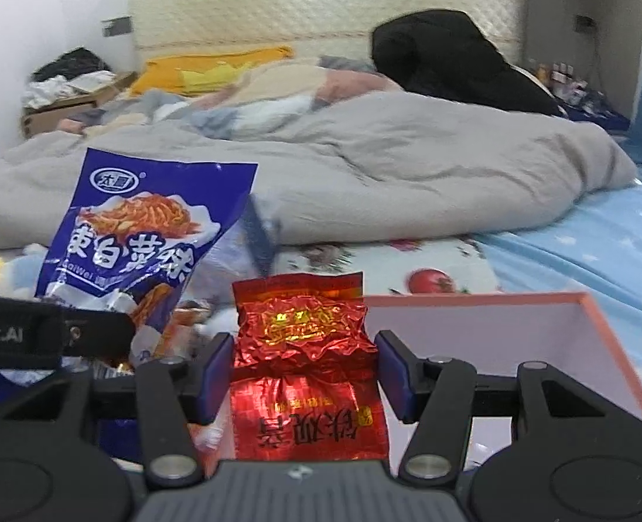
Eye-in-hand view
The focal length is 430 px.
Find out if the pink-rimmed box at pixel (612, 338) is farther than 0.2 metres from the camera yes
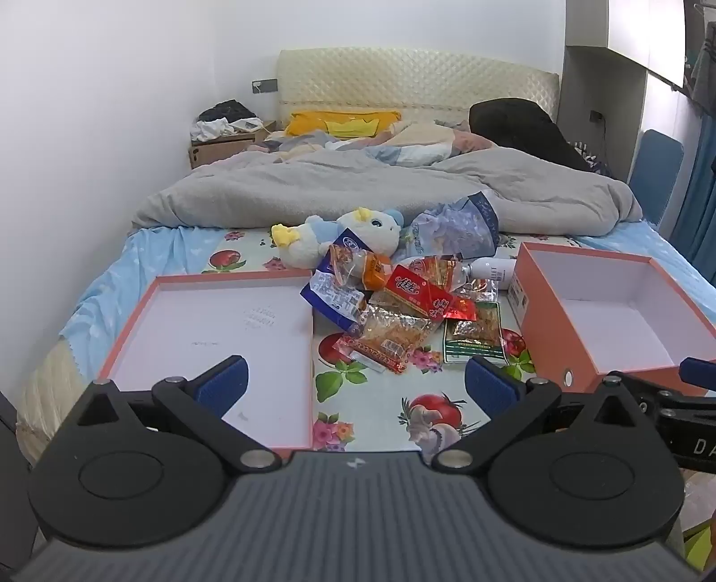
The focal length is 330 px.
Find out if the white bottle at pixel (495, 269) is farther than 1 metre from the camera no
